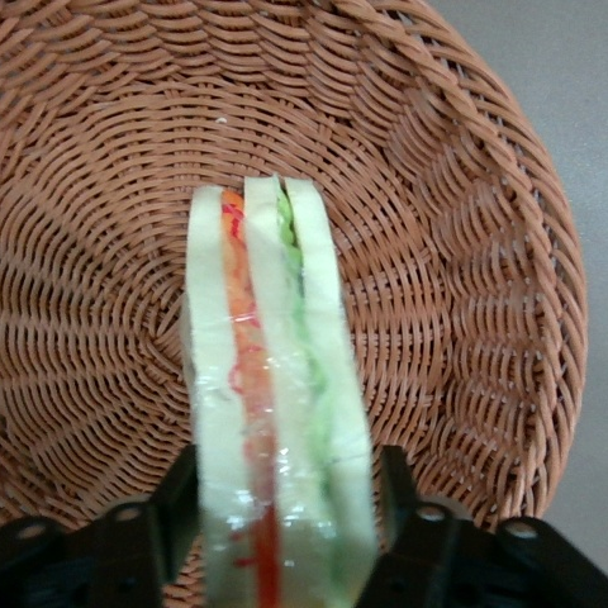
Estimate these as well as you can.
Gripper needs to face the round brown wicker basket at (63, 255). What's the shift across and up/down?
Left by 105 mm; up by 67 mm

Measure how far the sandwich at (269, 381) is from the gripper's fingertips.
39 mm

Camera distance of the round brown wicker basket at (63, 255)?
214 mm

